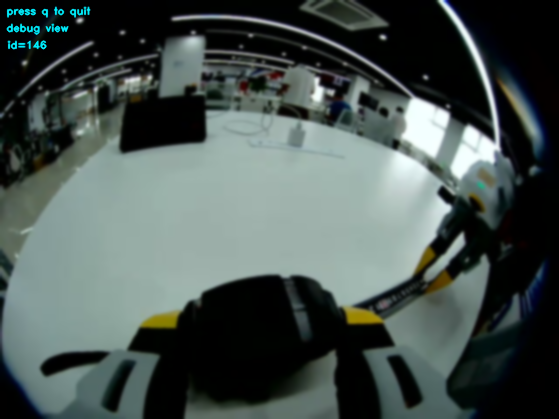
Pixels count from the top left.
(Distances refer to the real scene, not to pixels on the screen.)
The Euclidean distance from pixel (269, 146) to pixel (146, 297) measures 43 cm.
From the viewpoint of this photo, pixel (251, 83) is 296 cm away.
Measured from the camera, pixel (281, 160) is 39 cm away.
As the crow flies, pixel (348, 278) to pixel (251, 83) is 396 cm.
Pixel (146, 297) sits 13 cm from the camera.
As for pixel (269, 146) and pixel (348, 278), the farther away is pixel (269, 146).
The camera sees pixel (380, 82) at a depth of 401 cm.
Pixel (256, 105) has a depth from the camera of 287 cm.
